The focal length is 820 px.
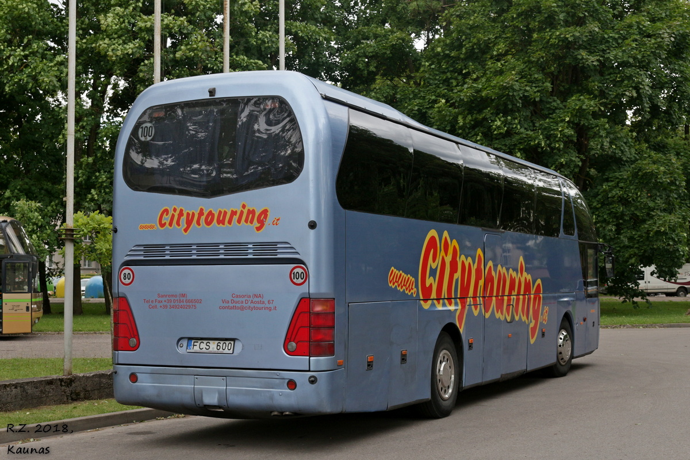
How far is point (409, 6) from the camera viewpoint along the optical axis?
3628cm

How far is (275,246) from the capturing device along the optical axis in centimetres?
779

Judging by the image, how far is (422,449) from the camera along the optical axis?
801cm

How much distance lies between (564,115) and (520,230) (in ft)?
58.7

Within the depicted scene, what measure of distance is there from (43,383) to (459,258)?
17.5 feet

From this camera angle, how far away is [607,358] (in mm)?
17734

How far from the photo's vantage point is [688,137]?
126 feet

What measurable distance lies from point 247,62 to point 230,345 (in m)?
20.7

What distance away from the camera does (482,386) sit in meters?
13.6

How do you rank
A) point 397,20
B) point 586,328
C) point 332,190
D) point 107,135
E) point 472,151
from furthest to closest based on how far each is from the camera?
point 397,20 → point 107,135 → point 586,328 → point 472,151 → point 332,190

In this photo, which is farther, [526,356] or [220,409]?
[526,356]

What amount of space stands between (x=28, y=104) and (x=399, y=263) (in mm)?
26561

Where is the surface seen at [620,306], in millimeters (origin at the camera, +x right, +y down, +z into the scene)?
(14448, 3992, 43094)

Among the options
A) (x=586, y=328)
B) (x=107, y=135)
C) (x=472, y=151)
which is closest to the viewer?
(x=472, y=151)

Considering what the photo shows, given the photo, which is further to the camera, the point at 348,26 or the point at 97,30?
the point at 348,26

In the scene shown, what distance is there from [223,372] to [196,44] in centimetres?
2075

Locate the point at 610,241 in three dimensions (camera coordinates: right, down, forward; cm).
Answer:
(1019, 45, 3158)

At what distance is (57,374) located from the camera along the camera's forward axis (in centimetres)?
1277

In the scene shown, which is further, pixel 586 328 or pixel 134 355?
pixel 586 328

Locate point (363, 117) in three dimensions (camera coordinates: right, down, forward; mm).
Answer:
(190, -1186, 8633)

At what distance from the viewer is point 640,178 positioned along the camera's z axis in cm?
3064

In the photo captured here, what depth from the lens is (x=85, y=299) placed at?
61125mm

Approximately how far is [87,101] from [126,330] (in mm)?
23477
